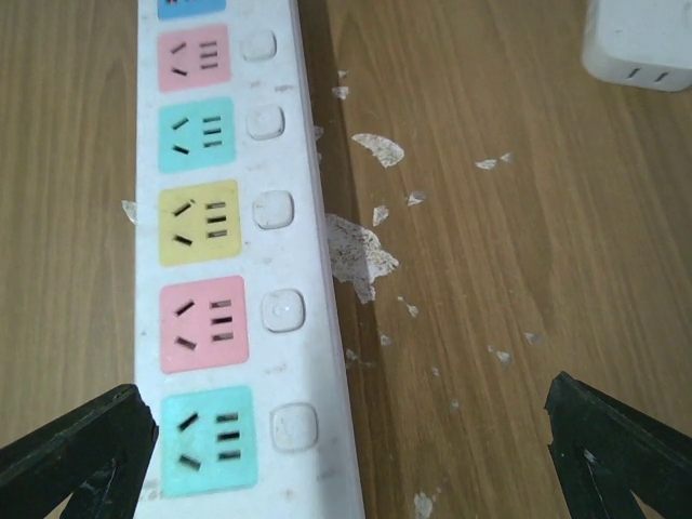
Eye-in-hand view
wrist-cam gripper alignment to the white square adapter at (638, 40) ... right 0.138 metres; up 0.078 metres
the white square adapter at (638, 40) approach depth from the jaw tips ... 0.154 metres
